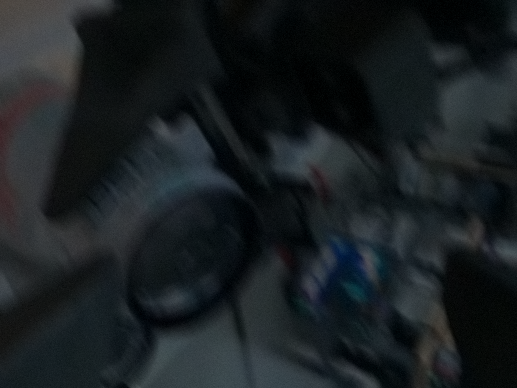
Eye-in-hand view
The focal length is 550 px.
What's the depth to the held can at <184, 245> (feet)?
0.6 ft, roughly.
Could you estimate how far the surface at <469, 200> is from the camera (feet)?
12.5 ft, roughly.
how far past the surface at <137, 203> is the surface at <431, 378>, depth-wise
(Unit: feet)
The surface at <431, 378> sits 9.4 ft further back.
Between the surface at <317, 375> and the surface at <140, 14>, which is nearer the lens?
The surface at <140, 14> is nearer the lens.
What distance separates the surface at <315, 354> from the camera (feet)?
Depth: 11.8 ft.
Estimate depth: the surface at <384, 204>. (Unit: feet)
It's 12.4 ft away.
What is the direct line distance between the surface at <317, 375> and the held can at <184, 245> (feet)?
Around 12.1 ft, point to point.
